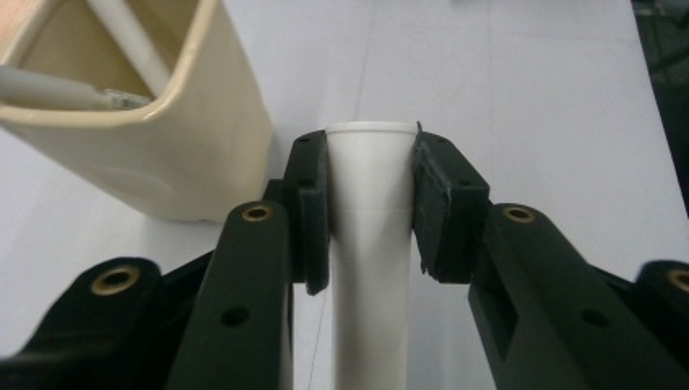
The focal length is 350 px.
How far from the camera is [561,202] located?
210 millimetres

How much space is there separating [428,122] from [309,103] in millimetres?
85

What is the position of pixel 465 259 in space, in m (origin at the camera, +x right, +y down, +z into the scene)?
(0.029, 0.016, 0.086)

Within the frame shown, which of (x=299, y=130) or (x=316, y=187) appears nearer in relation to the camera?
(x=316, y=187)

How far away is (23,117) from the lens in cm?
12.3

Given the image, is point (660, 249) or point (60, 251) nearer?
point (660, 249)

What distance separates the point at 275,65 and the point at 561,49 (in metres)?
0.215

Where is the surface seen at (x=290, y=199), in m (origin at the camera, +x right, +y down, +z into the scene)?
(-0.013, 0.001, 0.082)

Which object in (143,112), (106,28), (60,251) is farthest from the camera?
(60,251)

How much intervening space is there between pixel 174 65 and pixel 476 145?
185 millimetres

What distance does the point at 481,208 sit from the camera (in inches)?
3.18

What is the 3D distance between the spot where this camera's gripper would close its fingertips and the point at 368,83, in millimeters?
169

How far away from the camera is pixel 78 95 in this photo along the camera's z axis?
145 millimetres

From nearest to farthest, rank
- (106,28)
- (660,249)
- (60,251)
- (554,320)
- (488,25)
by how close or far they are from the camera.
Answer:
1. (554,320)
2. (106,28)
3. (660,249)
4. (60,251)
5. (488,25)

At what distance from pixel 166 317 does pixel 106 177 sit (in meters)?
0.122

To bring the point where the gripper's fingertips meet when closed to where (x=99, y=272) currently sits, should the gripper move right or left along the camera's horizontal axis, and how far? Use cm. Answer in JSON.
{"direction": "left", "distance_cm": 4.9}

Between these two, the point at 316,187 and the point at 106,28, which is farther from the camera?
the point at 106,28

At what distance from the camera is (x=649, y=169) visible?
0.215 metres

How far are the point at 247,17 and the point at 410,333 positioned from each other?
275 millimetres

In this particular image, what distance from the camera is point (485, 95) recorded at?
0.247 meters

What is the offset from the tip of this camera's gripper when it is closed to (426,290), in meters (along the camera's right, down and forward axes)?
(0.040, 0.057, 0.086)

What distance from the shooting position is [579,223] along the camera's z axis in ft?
0.669

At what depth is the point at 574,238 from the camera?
0.658 feet

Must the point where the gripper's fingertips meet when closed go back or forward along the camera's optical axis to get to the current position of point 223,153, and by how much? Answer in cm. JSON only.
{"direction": "forward", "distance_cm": 5.3}

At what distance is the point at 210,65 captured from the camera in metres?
0.143

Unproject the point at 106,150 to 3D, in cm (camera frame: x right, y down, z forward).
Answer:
(-9.2, -1.7, 13.5)

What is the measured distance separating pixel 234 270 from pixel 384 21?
273 millimetres
